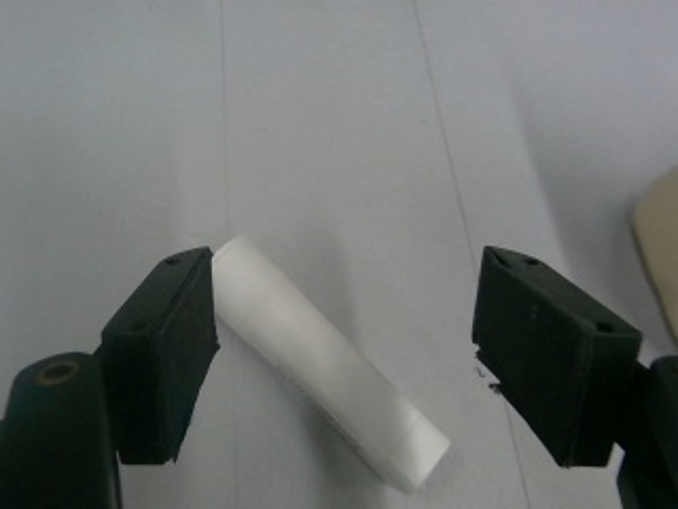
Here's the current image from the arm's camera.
Operator: How much distance separates the camera from the surface at column 299, row 249? Report lengths in inches. Format: JSON
Robot: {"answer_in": 7}
Operator: What's the depth of the surface at column 162, row 334 in this frame? Report lengths in inches. Format: JSON
Robot: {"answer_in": 3}
Operator: What is the Euclidean distance between the surface at column 168, row 215 and the surface at column 162, row 334? Report lengths in inches. Format: JSON
Robot: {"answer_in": 4}
Operator: Find the distance between the surface at column 333, row 151 and the surface at column 530, row 64. Report lengths in inches. Format: JSON
Robot: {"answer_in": 4}
Operator: Which is the more distant of the surface at column 168, row 215 and the surface at column 564, row 96? Format: JSON
Robot: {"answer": "surface at column 564, row 96"}
Operator: Find the depth of the surface at column 530, row 64. Report lengths in inches. Format: JSON
Robot: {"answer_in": 9}
